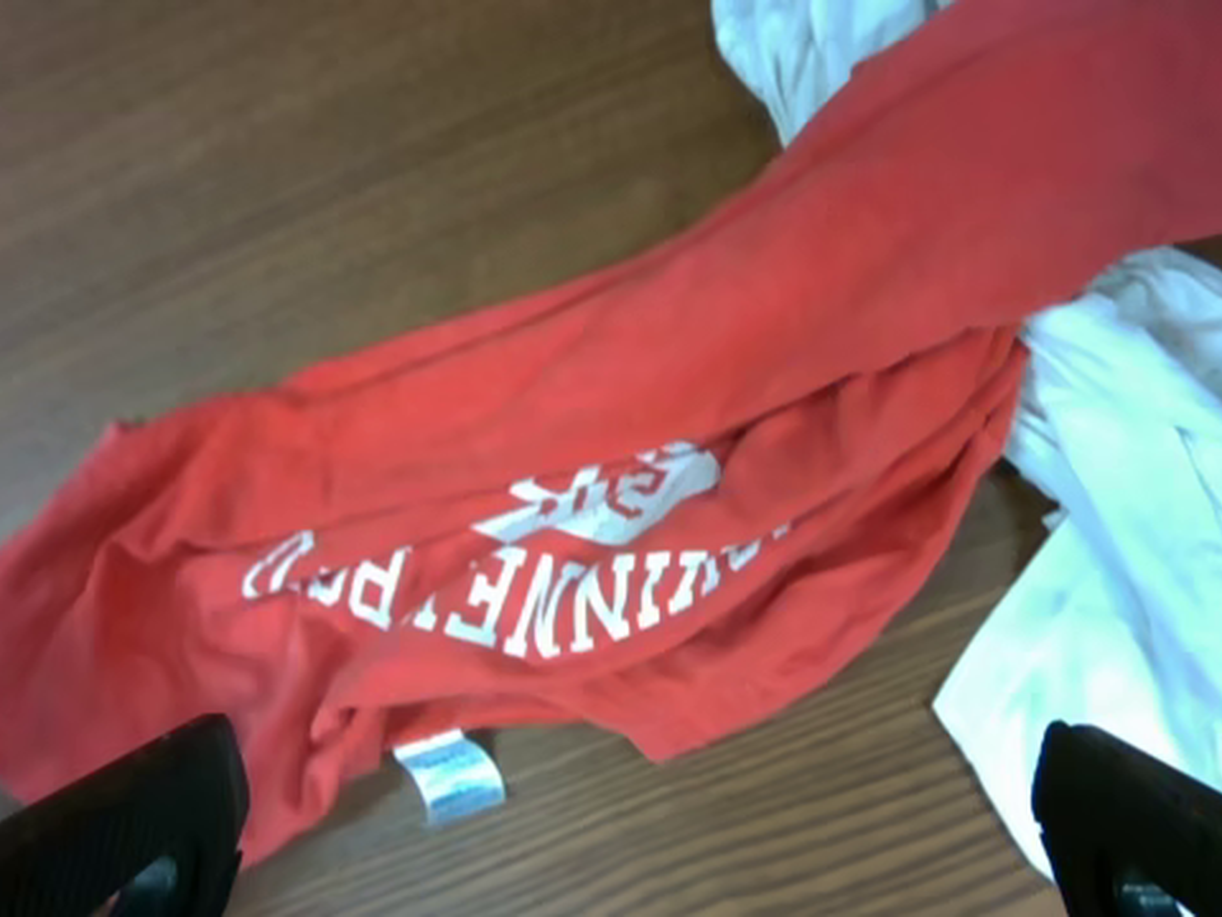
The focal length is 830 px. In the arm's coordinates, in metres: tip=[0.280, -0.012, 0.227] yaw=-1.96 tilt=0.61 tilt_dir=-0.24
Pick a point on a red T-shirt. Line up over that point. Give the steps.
Red T-shirt: pixel (581, 510)
Spot straight below the gripper: (720, 649)
Gap right in the picture ≈ -0.056 m
Gap up in the picture ≈ 0.054 m
Picture right, in the arm's axes = (cos(yaw), sin(yaw)) = (cos(-1.96), sin(-1.96)) = (-0.379, -0.925)
Picture up, in the arm's axes = (-sin(yaw), cos(yaw)) = (0.925, -0.379)
Move = gap right × picture right + gap up × picture up = -0.056 × (-0.379, -0.925) + 0.054 × (0.925, -0.379) = (0.071, 0.031) m
New position = tip + move = (0.280, -0.012) + (0.071, 0.031) = (0.351, 0.019) m
Length of the move = √(0.071² + 0.031²) = 0.077 m
Lined up before the move (within 0.02 m)? 0.077 ≥ 0.02, so no
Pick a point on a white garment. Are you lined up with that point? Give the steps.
White garment: pixel (1182, 632)
Spot straight below the gripper: (720, 649)
Gap right in the picture ≈ 0.169 m
Gap up in the picture ≈ 0.007 m
Picture right, in the arm's axes = (cos(yaw), sin(yaw)) = (cos(-1.96), sin(-1.96)) = (-0.379, -0.925)
Picture up, in the arm's axes = (-sin(yaw), cos(yaw)) = (0.925, -0.379)
Move = gap right × picture right + gap up × picture up = 0.169 × (-0.379, -0.925) + 0.007 × (0.925, -0.379) = (-0.058, -0.159) m
New position = tip + move = (0.280, -0.012) + (-0.058, -0.159) = (0.222, -0.171) m
Length of the move = √((-0.058)² + (-0.159)²) = 0.169 m
Lined up (within 0.02 m)? 0.169 ≥ 0.02, so no
